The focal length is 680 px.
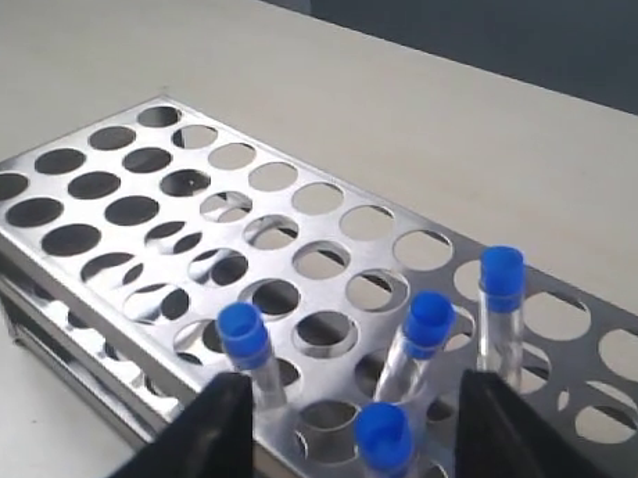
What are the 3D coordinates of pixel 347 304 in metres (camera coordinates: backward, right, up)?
(-0.224, 0.009, -0.021)

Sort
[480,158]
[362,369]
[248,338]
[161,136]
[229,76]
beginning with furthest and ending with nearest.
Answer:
1. [229,76]
2. [480,158]
3. [161,136]
4. [362,369]
5. [248,338]

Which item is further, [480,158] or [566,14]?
[566,14]

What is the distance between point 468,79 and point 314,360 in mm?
402

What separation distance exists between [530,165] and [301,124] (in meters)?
0.17

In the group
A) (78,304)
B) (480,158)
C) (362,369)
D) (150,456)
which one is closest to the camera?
(150,456)

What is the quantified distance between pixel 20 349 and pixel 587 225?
1.010 feet

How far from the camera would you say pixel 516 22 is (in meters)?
0.85

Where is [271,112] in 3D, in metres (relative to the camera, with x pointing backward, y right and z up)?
(-0.517, -0.036, 0.095)

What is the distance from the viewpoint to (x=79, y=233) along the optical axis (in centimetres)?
26.8

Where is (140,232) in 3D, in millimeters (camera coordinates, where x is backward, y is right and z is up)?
(-263, -67, 3)

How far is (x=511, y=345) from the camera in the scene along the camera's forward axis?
0.19m

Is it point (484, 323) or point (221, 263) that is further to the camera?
point (221, 263)

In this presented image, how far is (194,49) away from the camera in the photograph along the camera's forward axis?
621mm

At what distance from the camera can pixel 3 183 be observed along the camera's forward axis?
11.57 inches

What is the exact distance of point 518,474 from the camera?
8.5 cm

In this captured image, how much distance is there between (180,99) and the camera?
54.1cm

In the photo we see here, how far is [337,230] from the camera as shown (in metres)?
0.26

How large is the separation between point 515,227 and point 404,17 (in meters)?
0.67

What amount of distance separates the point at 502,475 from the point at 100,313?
0.17m

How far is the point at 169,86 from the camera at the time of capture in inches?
22.06

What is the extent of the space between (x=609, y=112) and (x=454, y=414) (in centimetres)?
38.0

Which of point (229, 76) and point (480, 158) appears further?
point (229, 76)
